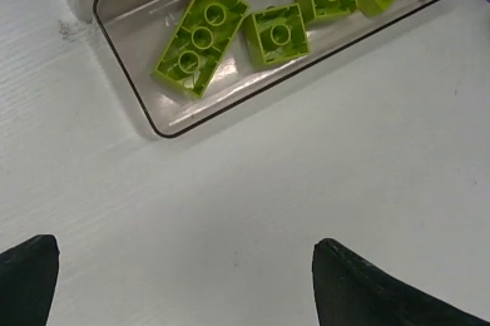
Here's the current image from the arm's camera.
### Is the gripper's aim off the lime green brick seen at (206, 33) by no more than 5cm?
Yep.

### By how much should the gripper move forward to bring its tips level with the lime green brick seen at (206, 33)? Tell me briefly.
Roughly 17.1cm ahead of the tips.

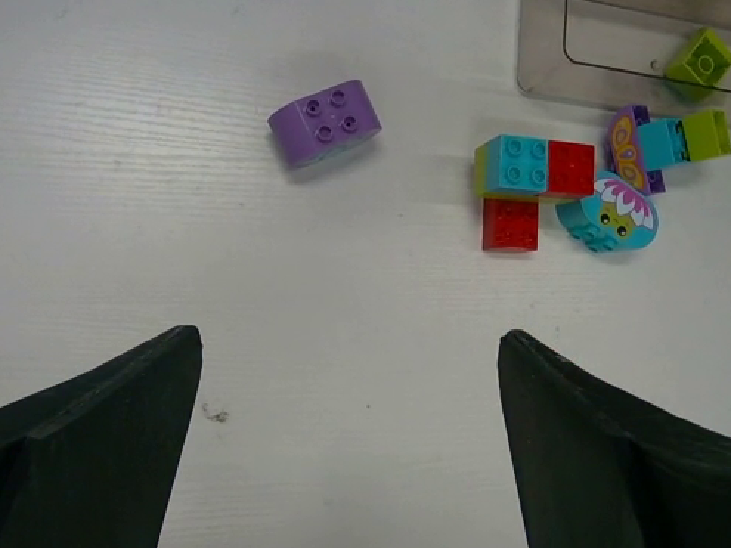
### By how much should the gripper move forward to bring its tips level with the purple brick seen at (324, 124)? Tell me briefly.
Roughly 19.2cm ahead of the tips.

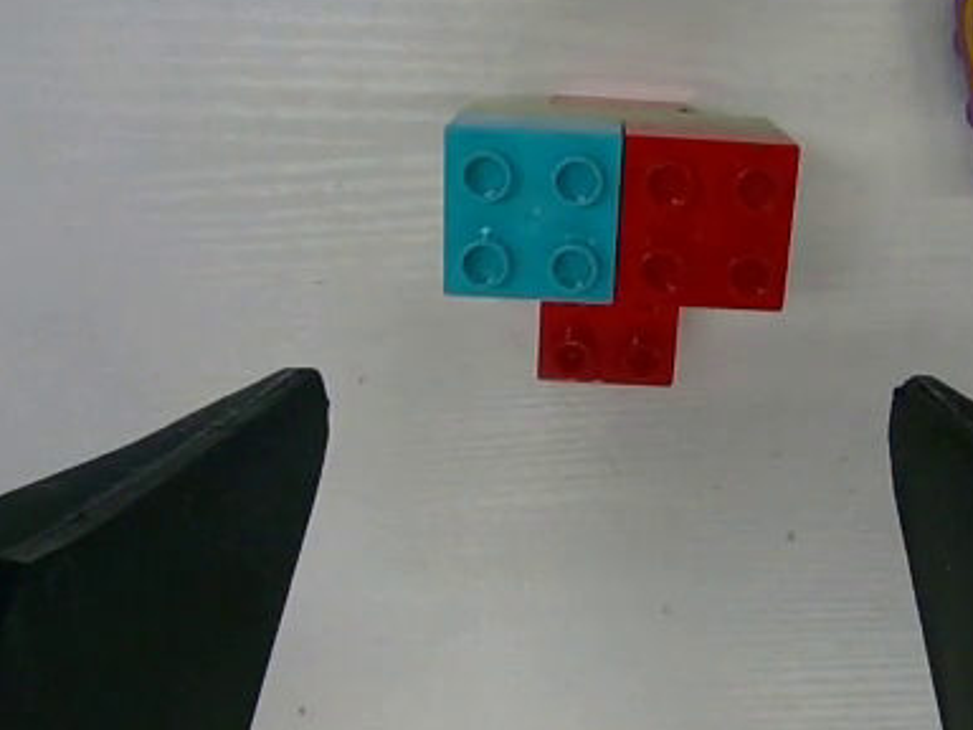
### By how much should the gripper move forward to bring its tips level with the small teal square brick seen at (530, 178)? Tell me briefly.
Roughly 4.4cm ahead of the tips.

